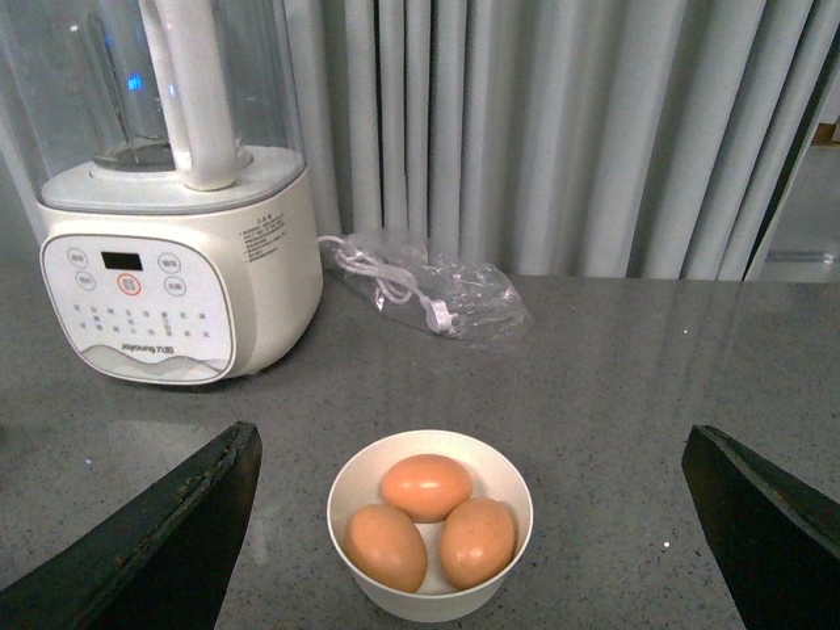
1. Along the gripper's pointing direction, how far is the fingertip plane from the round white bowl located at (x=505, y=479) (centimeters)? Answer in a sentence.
The gripper's remaining advance to be level with the round white bowl located at (x=505, y=479) is 16 cm.
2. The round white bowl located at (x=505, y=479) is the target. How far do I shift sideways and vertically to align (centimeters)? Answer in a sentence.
In the wrist camera view, aligning the jaws with the round white bowl located at (x=505, y=479) takes a move of 4 cm right and 18 cm down.
